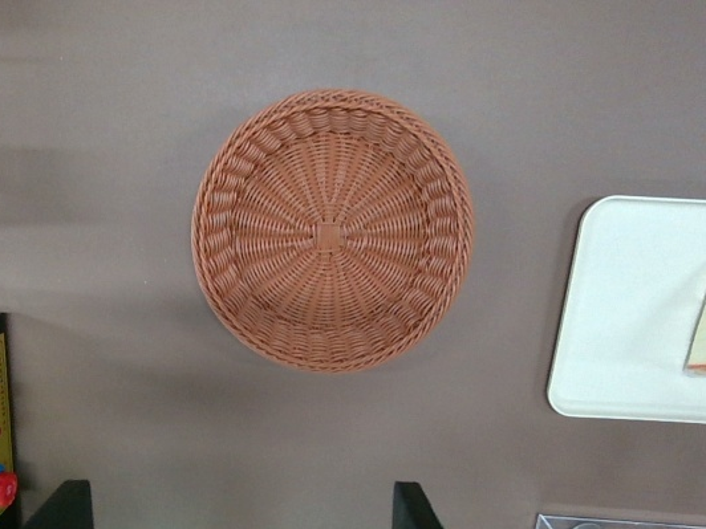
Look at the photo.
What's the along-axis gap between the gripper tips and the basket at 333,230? approximately 436 millimetres
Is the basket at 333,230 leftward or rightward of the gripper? right
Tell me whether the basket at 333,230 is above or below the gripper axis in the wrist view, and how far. up 88 millimetres
